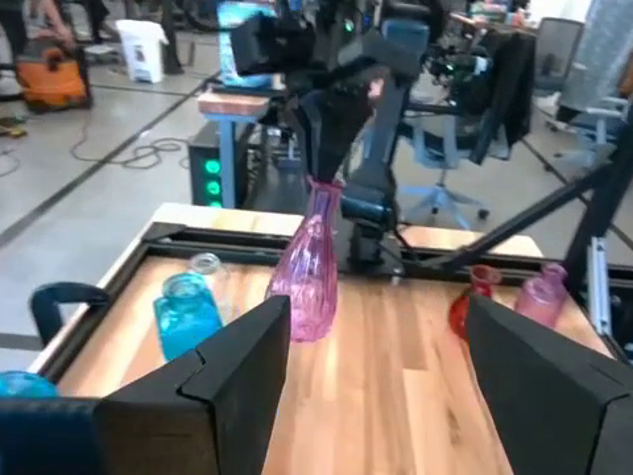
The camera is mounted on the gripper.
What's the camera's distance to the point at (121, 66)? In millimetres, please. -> 5310 millimetres
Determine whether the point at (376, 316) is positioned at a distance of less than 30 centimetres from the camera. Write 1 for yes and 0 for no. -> 0
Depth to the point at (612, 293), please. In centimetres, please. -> 71.3 centimetres
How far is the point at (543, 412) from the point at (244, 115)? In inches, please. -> 68.1 inches
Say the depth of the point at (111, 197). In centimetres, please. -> 272.0 centimetres
